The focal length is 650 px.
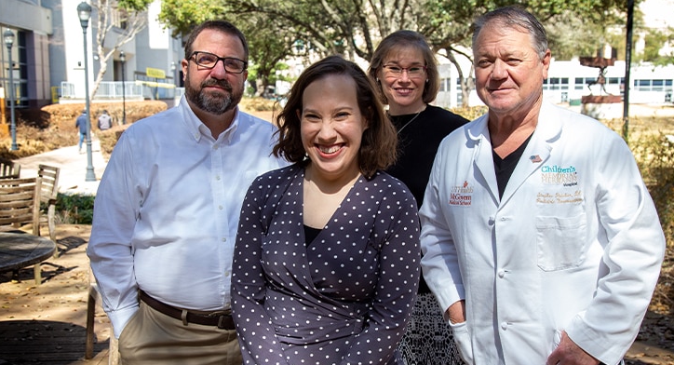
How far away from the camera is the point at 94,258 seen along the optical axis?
2761 mm

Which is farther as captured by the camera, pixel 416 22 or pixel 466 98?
pixel 466 98

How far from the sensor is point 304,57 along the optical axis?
35.1m

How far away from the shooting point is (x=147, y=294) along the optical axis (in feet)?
9.17

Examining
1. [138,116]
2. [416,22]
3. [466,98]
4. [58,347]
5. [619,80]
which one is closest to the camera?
[58,347]

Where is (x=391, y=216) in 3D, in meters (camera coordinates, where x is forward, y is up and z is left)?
(2.09, -0.11, -0.17)

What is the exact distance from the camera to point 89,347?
5.14 meters

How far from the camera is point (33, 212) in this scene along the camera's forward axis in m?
7.57

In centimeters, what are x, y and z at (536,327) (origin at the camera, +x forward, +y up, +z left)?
(242, -54, -74)

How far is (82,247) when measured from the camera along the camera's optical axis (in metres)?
9.15

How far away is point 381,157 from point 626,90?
986 cm

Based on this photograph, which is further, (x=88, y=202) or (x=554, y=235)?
(x=88, y=202)

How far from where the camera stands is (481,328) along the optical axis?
2564 millimetres

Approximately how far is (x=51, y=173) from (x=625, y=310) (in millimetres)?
8104

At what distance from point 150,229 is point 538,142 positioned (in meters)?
1.61

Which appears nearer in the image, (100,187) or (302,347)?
(302,347)

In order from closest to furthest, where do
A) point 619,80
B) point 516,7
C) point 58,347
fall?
point 516,7
point 58,347
point 619,80

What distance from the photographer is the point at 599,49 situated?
58442mm

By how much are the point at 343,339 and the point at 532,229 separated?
85 cm

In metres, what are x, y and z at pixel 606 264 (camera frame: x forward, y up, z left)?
(2.36, -0.30, -0.97)

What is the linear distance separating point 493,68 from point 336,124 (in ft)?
2.50

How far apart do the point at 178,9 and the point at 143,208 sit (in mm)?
15455

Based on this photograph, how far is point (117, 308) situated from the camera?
279 centimetres
